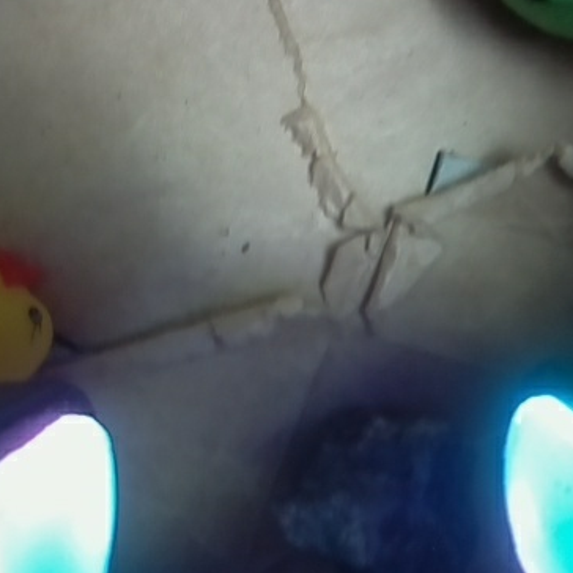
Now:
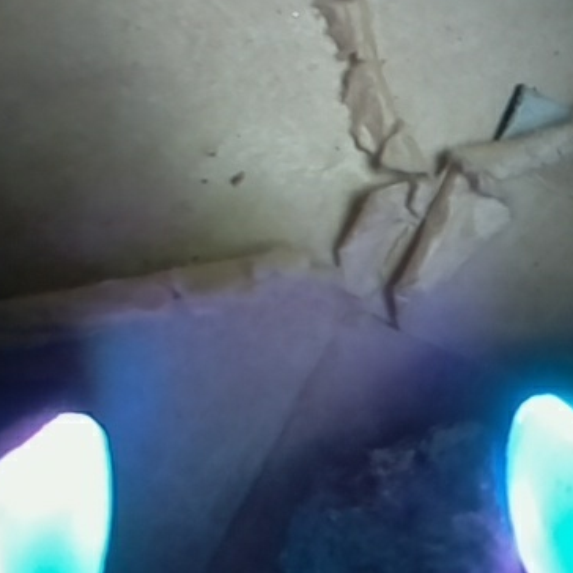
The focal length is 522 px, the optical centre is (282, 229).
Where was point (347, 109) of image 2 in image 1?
[315, 190]
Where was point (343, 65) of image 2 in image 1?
[308, 160]
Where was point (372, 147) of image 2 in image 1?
[336, 213]
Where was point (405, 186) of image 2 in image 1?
[363, 238]
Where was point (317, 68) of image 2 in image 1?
[289, 165]
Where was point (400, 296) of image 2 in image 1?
[370, 315]
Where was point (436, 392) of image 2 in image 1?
[409, 379]
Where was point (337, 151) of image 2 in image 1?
[312, 220]
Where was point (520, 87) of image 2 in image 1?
[440, 153]
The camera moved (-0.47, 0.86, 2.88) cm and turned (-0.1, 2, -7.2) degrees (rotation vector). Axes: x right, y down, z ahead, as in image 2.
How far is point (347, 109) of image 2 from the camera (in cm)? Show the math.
Match in image 1: (315, 190)
Lens distortion: small
Corrected for the turn = (315, 190) rotated by (0.1, -2, 7.2) degrees = (301, 192)
Shift in y = 192 - 109 = 83 px
Pixels from centre = 192 - 229 = -37 px
Depth = (focal length × move down - pixels from centre × move ahead) / shift = (522 × 0.86 - (-37) × 2.88) / 83 = (448.92 - (-106.56)) / 83 = 555.48 / 83 = 6.7 cm
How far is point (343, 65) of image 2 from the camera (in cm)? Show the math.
Match in image 1: (308, 160)
Lens distortion: small
Corrected for the turn = (308, 160) rotated by (0.1, -2, 7.2) degrees = (298, 162)
Shift in y = 162 - 65 = 97 px
Pixels from centre = 162 - 229 = -67 px
Depth = (focal length × move down - pixels from centre × move ahead) / shift = (522 × 0.86 - (-67) × 2.88) / 97 = (448.92 - (-192.96)) / 97 = 641.88 / 97 = 6.6 cm
